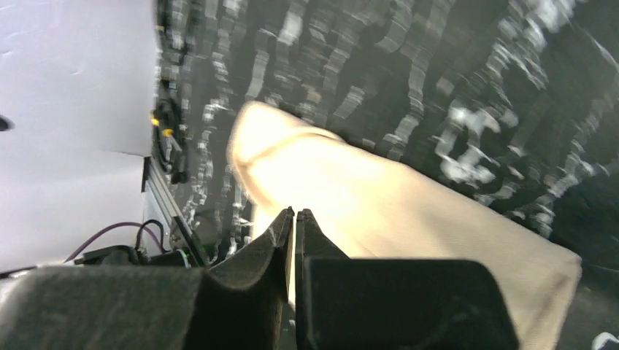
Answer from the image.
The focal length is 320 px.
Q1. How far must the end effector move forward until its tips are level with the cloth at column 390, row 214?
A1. 3 cm in the pointing direction.

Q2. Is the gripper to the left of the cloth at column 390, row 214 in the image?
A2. Yes

